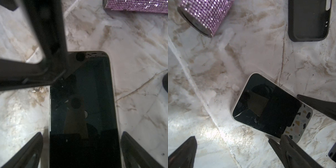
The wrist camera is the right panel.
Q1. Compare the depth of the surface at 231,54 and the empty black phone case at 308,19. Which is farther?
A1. empty black phone case at 308,19

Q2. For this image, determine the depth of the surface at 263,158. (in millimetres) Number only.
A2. 169

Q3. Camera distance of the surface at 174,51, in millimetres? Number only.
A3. 98

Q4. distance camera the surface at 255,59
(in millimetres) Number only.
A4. 141

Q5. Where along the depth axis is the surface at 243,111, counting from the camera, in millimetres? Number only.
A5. 131

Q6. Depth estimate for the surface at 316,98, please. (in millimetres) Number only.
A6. 204

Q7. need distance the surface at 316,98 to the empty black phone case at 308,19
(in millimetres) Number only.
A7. 132

